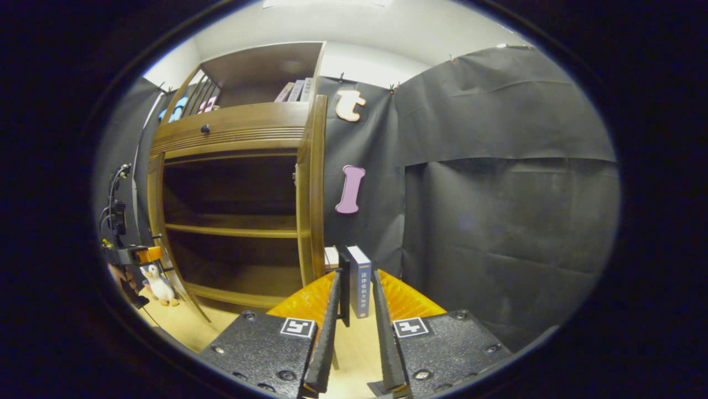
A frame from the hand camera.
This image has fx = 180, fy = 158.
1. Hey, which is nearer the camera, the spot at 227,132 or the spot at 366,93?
spot at 227,132
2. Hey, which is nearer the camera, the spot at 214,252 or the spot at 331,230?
spot at 214,252
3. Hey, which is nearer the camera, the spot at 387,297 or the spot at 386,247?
spot at 387,297
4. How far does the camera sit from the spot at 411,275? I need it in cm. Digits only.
102.9
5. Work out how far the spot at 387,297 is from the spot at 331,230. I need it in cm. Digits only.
100.9
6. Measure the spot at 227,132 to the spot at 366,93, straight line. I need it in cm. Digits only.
113.9
